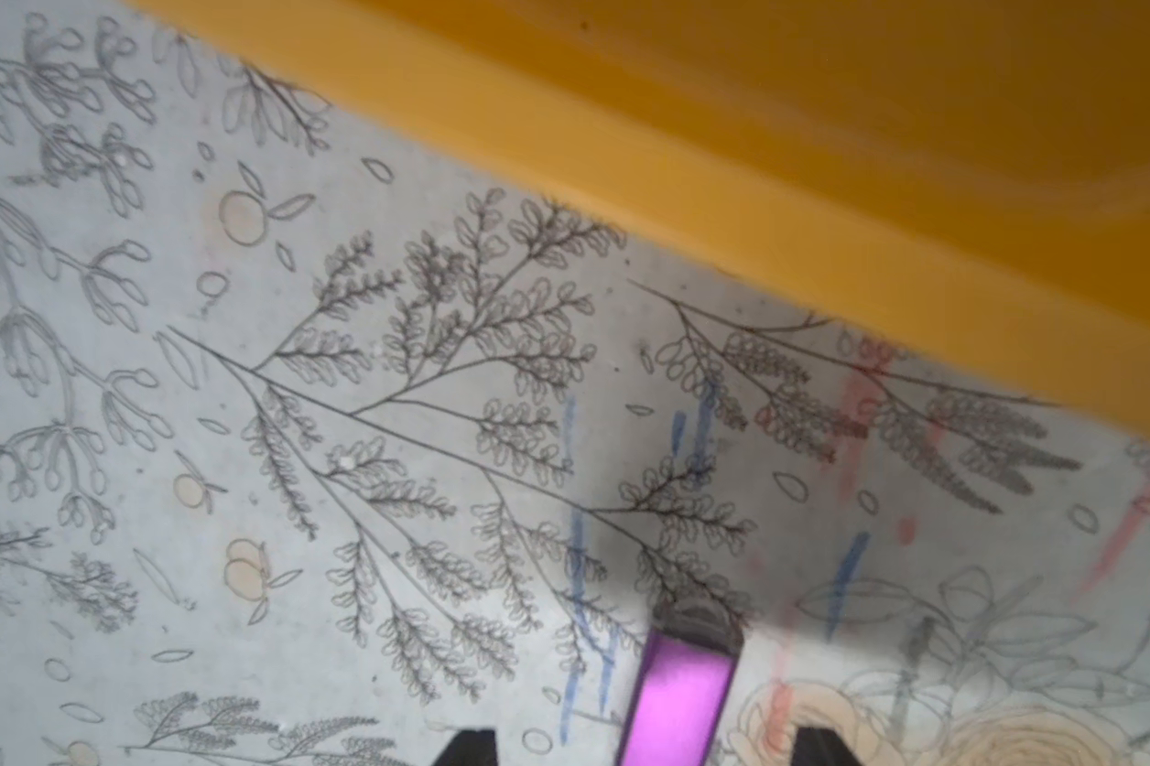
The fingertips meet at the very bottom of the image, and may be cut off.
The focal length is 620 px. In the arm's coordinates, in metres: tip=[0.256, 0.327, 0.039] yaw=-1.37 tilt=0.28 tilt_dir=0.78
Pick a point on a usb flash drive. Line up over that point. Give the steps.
Usb flash drive: at (685, 669)
Going straight down, the gripper lands at: (663, 678)
Offset right in the picture ≈ 0.005 m
Offset up in the picture ≈ 0.002 m
Picture right, in the arm's axes = (cos(yaw), sin(yaw)) = (cos(-1.37), sin(-1.37)) = (0.199, -0.980)
Picture up, in the arm's axes = (-sin(yaw), cos(yaw)) = (0.980, 0.199)
Move = offset right × picture right + offset up × picture up = 0.005 × (0.199, -0.980) + 0.002 × (0.980, 0.199) = (0.003, -0.005) m
Goal = tip + move = (0.256, 0.327) + (0.003, -0.005) = (0.259, 0.322) m
Distance to move = √(0.003² + (-0.005)²) = 0.006 m
Already lined up (within 0.02 m)? 0.006 < 0.02, so yes
